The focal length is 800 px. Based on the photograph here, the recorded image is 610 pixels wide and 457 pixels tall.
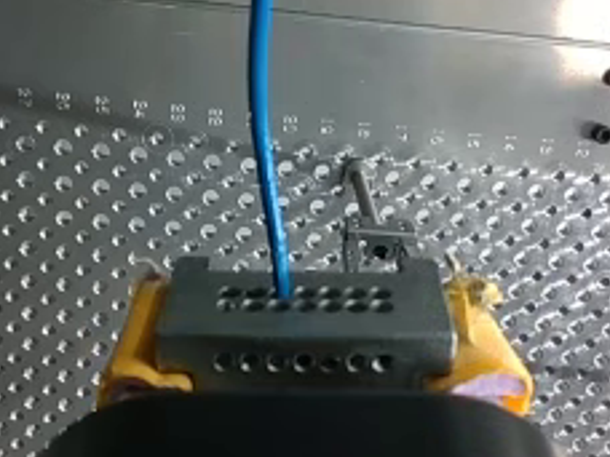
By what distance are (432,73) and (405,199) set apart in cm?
7.4

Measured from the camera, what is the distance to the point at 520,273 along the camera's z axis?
49.3 cm

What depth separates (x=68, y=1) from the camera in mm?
439

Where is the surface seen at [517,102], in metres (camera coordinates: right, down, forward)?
(0.120, -0.070, 0.458)

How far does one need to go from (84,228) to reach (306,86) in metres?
0.16

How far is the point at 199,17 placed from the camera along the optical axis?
1.450ft

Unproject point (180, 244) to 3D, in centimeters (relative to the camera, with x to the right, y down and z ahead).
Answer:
(-7.6, 1.0, 48.9)

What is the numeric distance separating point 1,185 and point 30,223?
0.089 feet

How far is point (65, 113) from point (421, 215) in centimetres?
21.3

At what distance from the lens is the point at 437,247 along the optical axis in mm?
489

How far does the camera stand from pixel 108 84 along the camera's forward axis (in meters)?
0.45

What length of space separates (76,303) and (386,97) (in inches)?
8.95

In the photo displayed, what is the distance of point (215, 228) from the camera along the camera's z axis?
1.591ft

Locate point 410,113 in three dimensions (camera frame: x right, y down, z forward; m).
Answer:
(0.060, -0.065, 0.460)

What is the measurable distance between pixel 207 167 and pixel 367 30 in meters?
0.12

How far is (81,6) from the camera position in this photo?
44.0 cm

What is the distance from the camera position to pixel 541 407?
1.724 feet

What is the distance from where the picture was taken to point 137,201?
0.48 meters
